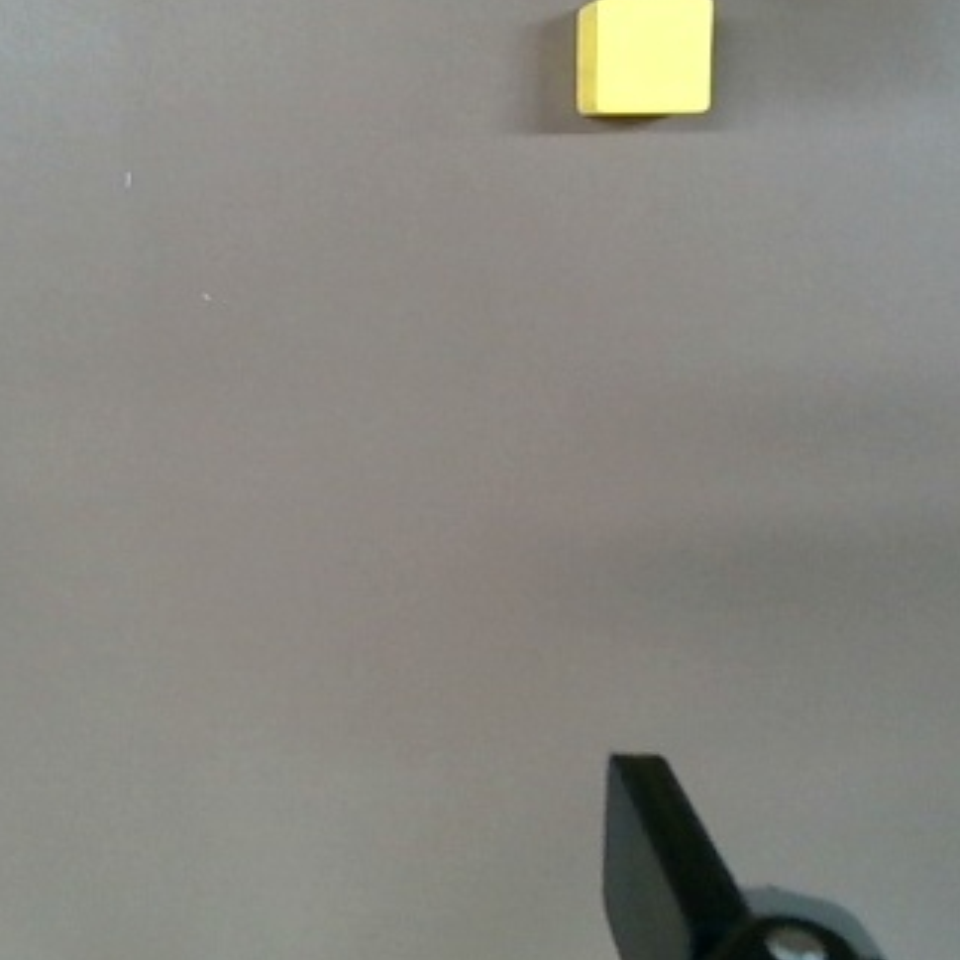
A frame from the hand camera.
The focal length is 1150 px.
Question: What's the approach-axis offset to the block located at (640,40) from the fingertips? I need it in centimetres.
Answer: Approximately 35 centimetres.

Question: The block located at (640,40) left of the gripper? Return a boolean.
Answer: False

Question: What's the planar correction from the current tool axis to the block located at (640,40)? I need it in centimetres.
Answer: Right by 14 centimetres, up by 16 centimetres.

